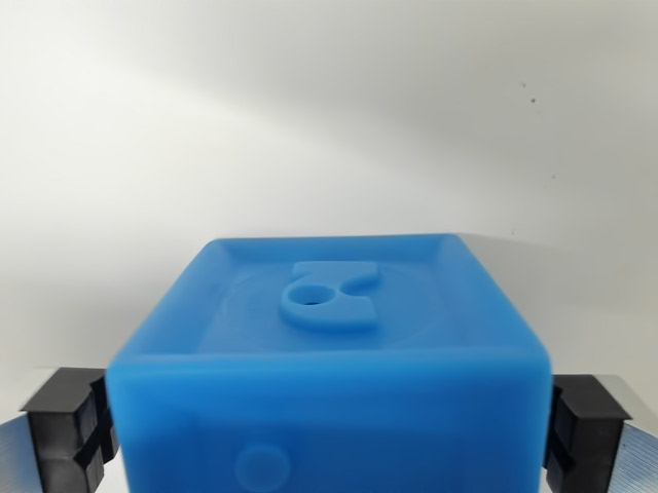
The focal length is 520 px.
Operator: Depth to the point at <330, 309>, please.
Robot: 7.9 centimetres
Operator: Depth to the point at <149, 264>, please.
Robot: 11.1 centimetres
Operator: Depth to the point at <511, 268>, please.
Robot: 11.0 centimetres
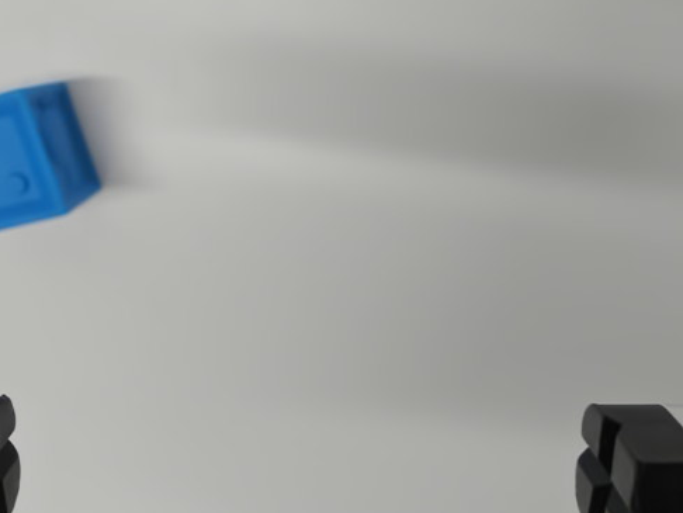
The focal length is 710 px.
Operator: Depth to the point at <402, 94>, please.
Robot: 33.4 centimetres
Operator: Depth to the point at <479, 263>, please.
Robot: 35.9 centimetres
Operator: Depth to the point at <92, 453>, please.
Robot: 37.9 centimetres
